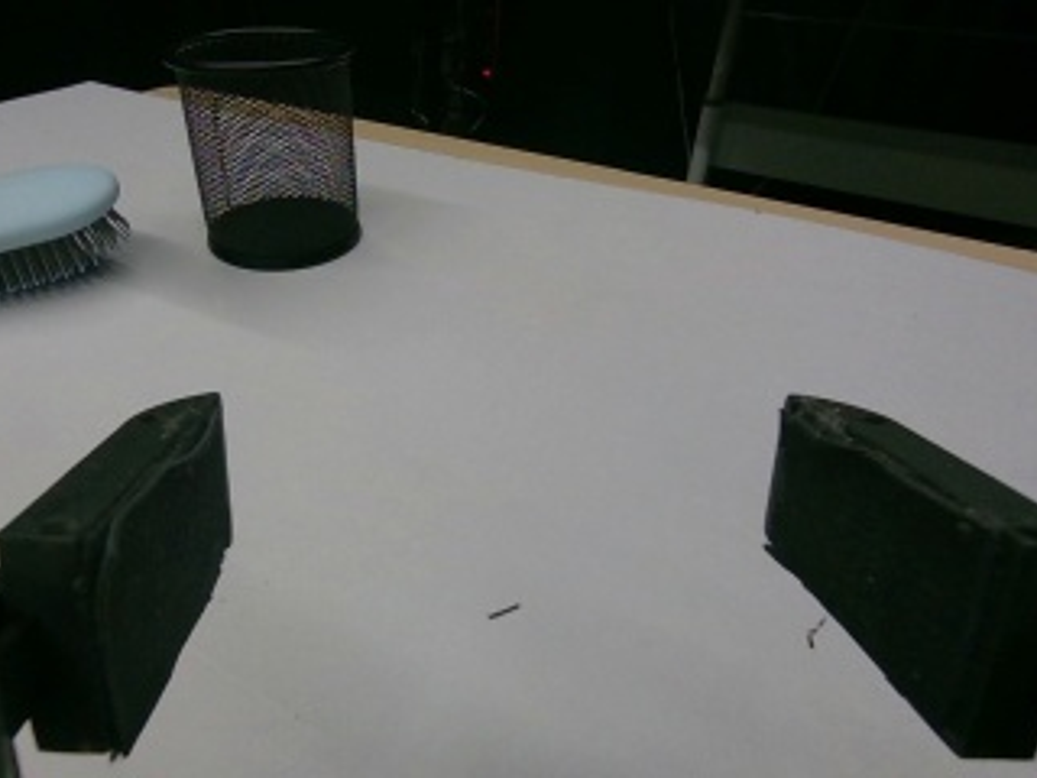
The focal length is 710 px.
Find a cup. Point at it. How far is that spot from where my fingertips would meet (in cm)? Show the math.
Where the fingertips would meet: at (492, 428), depth: about 11.2 cm
Cup: at (264, 76), depth: about 30.2 cm
Ahead = object depth - fingertip depth = 30.2 - 11.2 = 19.0 cm
Right of the fingertips: about -8.3 cm
Down from the fingertips: about -14.0 cm
Distance = sqrt(ahead^2 + right^2 + down^2) = sqrt(19.0^2 + (-8.3)^2 + (-14.0)^2) = 25.0 cm
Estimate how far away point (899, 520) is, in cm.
7.4
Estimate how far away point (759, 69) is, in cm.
163.3
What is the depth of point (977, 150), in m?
1.388
